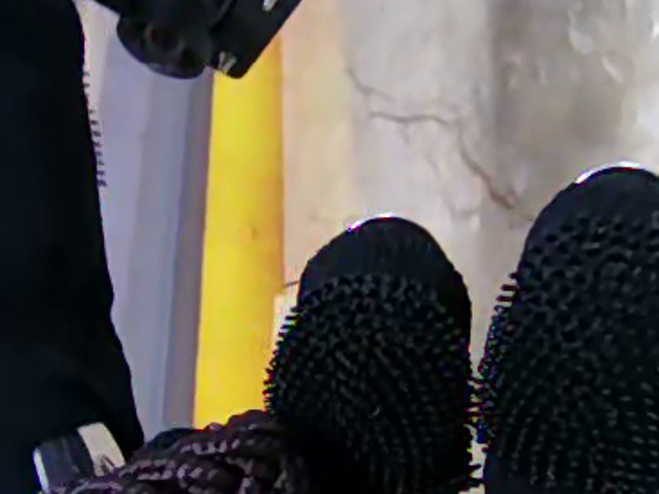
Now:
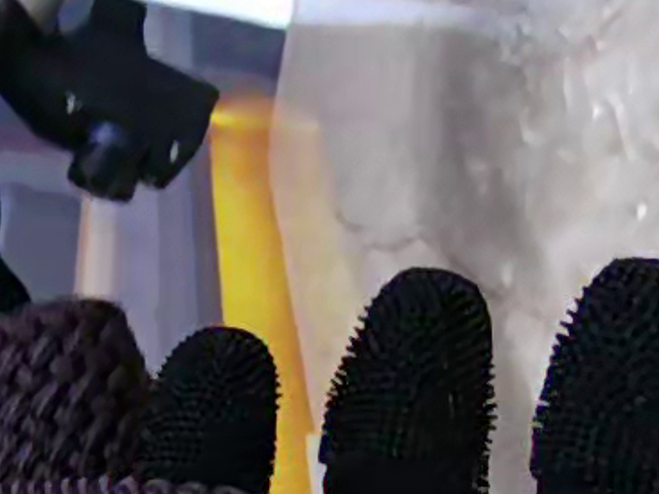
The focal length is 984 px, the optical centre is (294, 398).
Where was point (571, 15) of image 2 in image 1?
out of view
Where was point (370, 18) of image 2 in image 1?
out of view
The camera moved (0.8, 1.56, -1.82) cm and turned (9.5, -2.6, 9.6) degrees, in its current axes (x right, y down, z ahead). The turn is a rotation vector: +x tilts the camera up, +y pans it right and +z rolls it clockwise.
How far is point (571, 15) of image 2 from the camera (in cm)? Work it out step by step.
In image 1: out of view, so can't triangulate
Depth by eye ~ 35.3 cm
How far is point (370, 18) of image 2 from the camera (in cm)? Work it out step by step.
In image 1: out of view, so can't triangulate
Depth by eye ~ 61.4 cm
